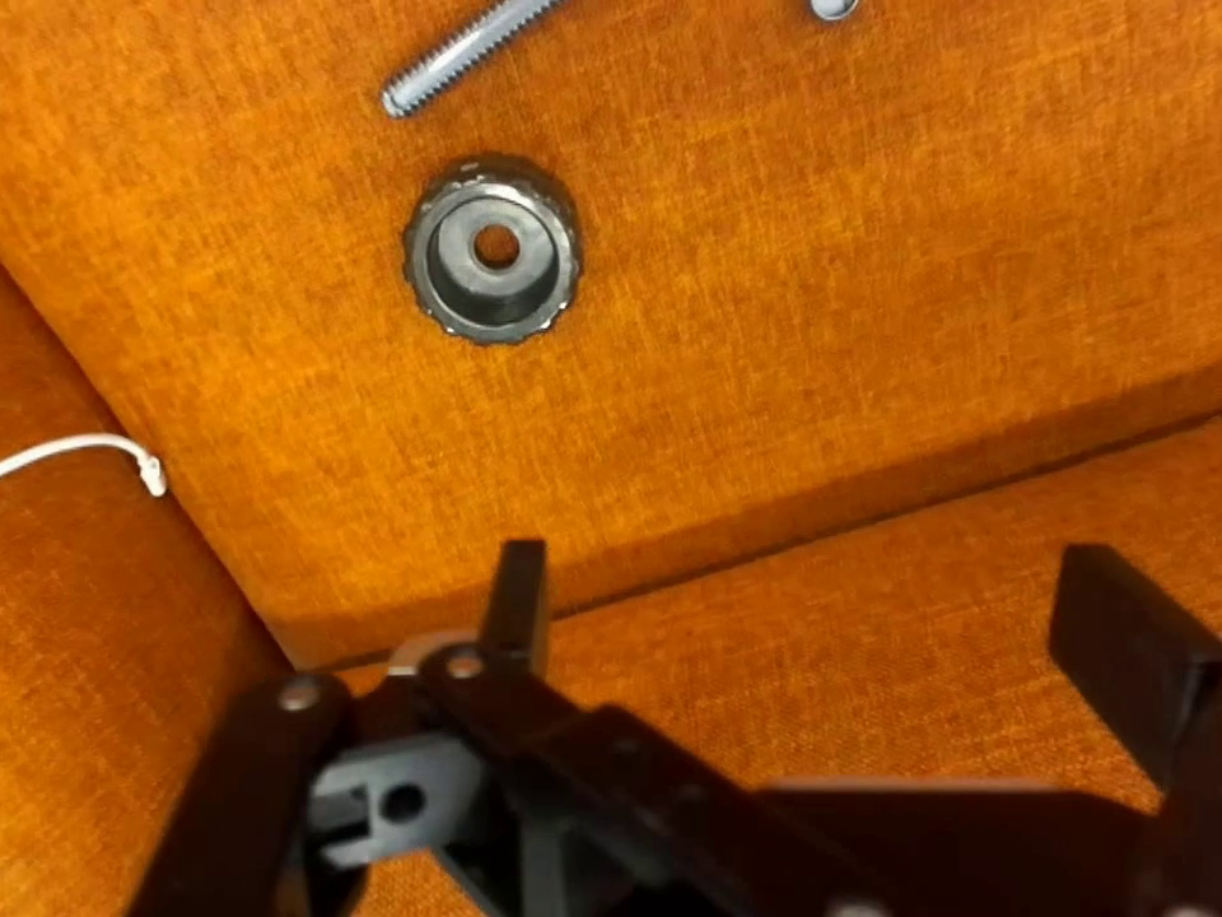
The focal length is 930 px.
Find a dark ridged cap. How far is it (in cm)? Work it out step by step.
Position in the image: (490, 291)
Edges: (492, 154), (492, 343)
Size in the image = 343 − 154 = 189 px
True size ≈ 6.4 cm
Depth = focal length × true size / size in the image = 930 × 6.4 / 189 = 31.5 cm
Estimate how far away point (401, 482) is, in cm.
38.7
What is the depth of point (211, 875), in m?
0.081
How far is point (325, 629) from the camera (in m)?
0.431
